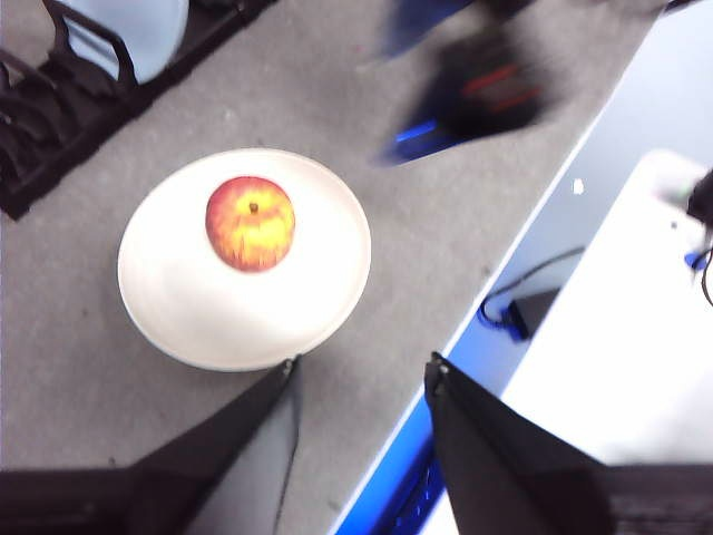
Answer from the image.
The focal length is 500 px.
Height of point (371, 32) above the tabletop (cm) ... 0.0
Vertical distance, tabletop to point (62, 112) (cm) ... 2.3
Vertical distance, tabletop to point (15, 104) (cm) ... 3.0
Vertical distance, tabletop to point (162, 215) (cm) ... 1.8
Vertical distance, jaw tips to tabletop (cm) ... 26.3
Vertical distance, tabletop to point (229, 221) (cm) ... 5.4
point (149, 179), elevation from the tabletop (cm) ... 0.0
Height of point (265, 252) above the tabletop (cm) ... 3.3
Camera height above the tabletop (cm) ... 38.7
